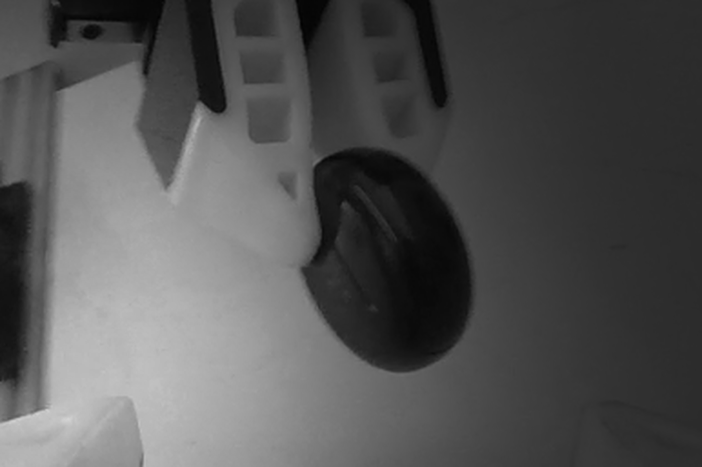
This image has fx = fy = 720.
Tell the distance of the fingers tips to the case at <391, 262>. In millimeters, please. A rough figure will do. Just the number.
46
